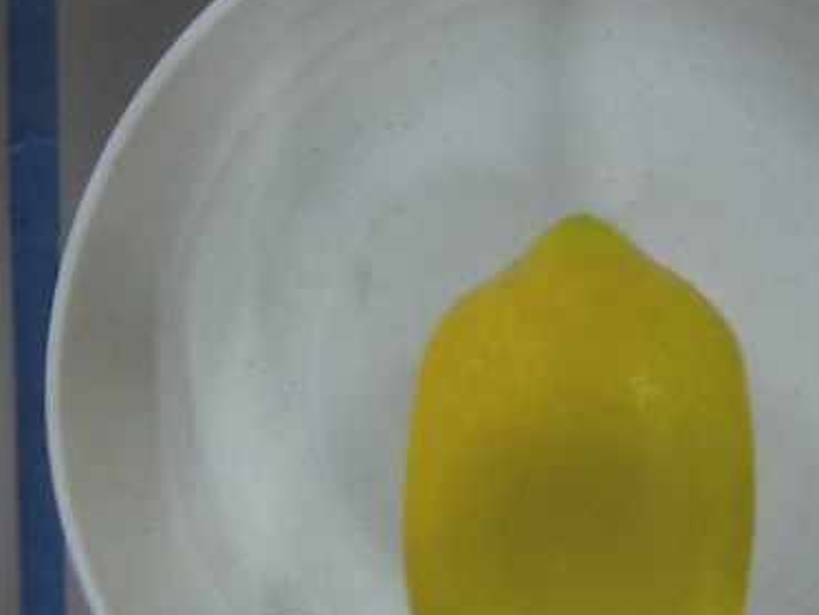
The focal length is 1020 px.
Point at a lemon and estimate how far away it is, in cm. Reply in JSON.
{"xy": [584, 490], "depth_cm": 14.6}
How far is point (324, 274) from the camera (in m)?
0.200
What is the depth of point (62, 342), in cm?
18.0
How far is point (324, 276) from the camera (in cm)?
20.0
